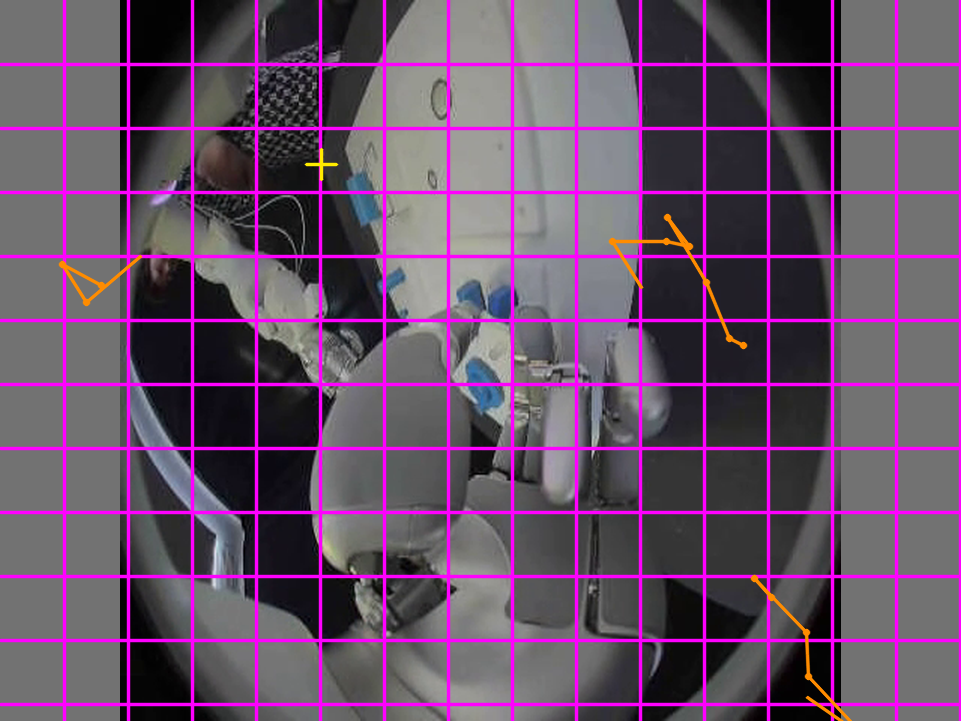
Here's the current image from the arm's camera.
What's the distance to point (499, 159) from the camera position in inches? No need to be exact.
approximately 4 inches

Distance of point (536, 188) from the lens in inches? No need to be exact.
approximately 4 inches

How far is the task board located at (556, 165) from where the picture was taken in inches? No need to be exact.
approximately 3 inches

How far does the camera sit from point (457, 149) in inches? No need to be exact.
approximately 4 inches

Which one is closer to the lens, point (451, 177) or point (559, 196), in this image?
point (559, 196)

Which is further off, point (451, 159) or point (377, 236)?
point (377, 236)

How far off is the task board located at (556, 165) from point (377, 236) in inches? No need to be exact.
approximately 12 inches

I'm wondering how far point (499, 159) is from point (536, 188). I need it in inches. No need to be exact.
approximately 1 inch

